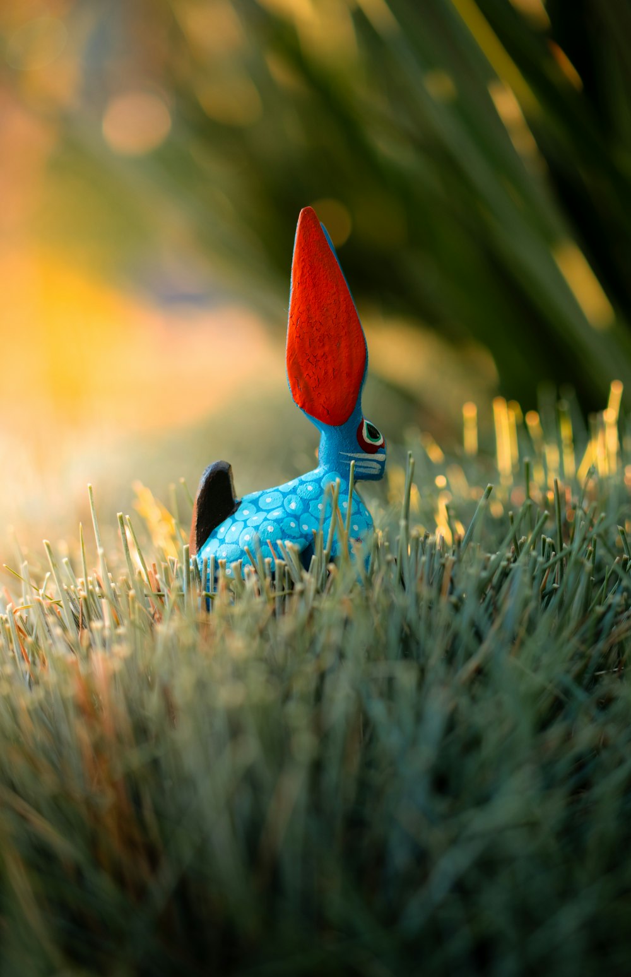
the blue toy figurine @ (322,404) est. width (mm) = 40
